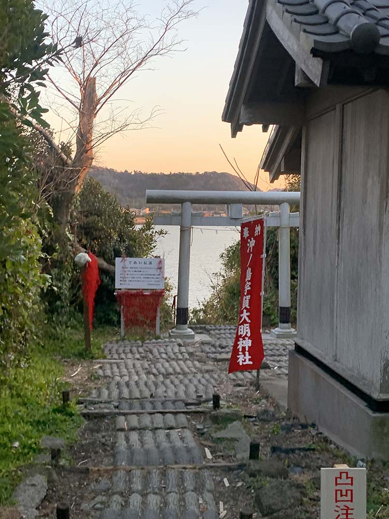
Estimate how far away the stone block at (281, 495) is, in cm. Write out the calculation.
Endpoints: (255, 503), (303, 487)
Physical size ≈ 35.7 cm
Apparent size = √((303 - 255)² + (503 - 487)²) = 51 px
Focal length ≈ 590 px
Depth = focal length × physical size / apparent size = 590 × 35.7 / 51 = 413.0 cm
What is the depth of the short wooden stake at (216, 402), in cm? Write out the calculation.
Endpoints: (216, 392), (216, 410)
Physical size ≈ 21.0 cm
Apparent size = 410 - 392 = 18 px
Depth = focal length × physical size / apparent size = 590 × 21.0 / 18 = 688.3 cm
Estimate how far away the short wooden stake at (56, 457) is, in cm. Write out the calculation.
Endpoints: (55, 448), (55, 464)
Physical size ≈ 14.6 cm
Apparent size = 464 - 448 = 16 px
Depth = focal length × physical size / apparent size = 590 × 14.6 / 16 = 538.4 cm
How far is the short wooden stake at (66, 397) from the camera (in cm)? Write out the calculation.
Endpoints: (65, 389), (66, 405)
Physical size ≈ 18.8 cm
Apparent size = √((66 - 65)² + (405 - 389)²) = 16 px
Depth = focal length × physical size / apparent size = 590 × 18.8 / 16 = 693.2 cm
